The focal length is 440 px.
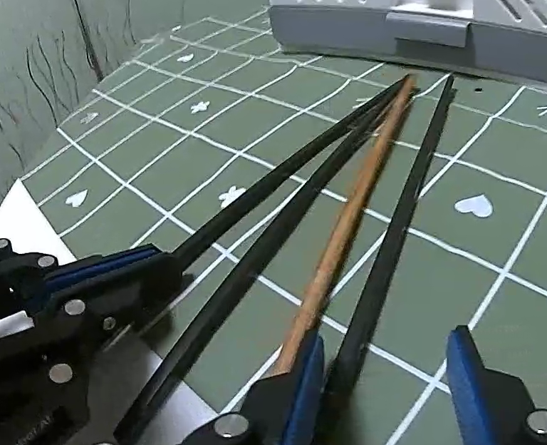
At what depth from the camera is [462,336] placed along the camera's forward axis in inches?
4.12

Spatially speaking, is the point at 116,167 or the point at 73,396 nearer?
the point at 73,396

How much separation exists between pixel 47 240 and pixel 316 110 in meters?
0.170

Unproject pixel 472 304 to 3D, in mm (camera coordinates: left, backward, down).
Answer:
(-66, -135, 28)

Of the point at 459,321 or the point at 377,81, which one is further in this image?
the point at 377,81

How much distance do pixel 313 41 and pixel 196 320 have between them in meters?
0.229

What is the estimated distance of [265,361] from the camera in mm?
141

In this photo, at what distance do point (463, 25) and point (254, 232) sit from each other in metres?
0.172

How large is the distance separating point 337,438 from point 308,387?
1.24 inches

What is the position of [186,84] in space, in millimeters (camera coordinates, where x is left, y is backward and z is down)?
(71, -322, -104)

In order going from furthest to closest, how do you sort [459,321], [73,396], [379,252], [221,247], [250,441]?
1. [221,247]
2. [379,252]
3. [459,321]
4. [73,396]
5. [250,441]

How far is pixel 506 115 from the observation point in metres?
0.209

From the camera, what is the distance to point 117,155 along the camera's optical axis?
0.269 m

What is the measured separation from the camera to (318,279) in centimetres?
15.6

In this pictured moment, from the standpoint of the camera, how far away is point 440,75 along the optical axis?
0.836 feet

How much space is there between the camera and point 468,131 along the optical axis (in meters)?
0.205

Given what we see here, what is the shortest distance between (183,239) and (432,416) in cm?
12.8

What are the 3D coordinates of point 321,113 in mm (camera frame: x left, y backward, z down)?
(-26, -245, -63)

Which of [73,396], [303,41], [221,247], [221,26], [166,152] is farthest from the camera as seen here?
[221,26]

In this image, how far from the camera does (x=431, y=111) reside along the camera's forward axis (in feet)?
0.738

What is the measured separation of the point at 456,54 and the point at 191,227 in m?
0.190

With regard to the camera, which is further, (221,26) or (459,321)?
(221,26)

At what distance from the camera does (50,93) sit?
27.17 inches
